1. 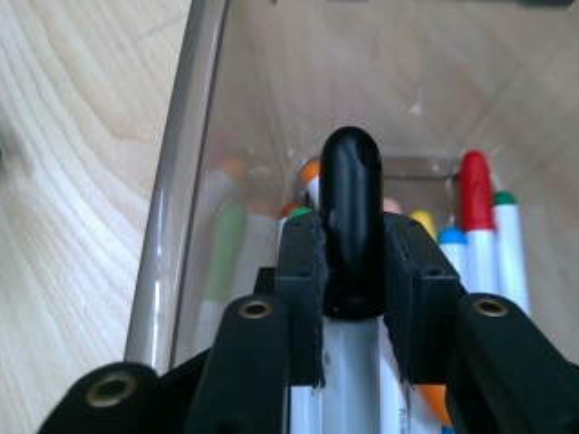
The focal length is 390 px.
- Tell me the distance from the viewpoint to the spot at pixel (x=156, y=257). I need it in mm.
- 87 millimeters
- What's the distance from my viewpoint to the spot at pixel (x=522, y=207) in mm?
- 211 millimeters
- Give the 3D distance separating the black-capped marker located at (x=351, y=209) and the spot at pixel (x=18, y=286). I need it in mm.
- 205 millimeters
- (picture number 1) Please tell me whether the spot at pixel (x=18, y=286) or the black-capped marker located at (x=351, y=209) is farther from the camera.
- the spot at pixel (x=18, y=286)
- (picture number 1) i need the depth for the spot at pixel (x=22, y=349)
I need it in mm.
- 210 millimeters
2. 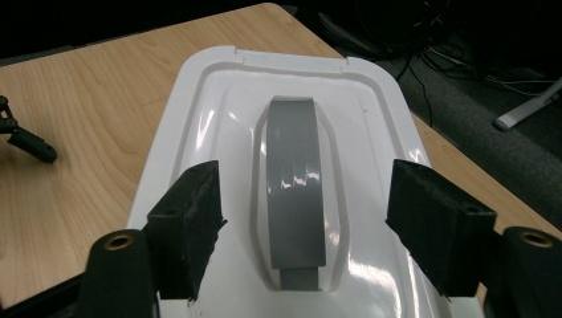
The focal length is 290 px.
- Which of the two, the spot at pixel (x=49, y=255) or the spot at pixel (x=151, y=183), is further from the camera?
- the spot at pixel (x=49, y=255)
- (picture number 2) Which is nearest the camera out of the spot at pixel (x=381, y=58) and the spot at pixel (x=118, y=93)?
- the spot at pixel (x=118, y=93)
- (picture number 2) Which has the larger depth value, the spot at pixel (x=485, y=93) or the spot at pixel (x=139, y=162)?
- the spot at pixel (x=485, y=93)
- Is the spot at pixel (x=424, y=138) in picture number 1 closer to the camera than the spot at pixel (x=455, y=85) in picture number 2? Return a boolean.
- true
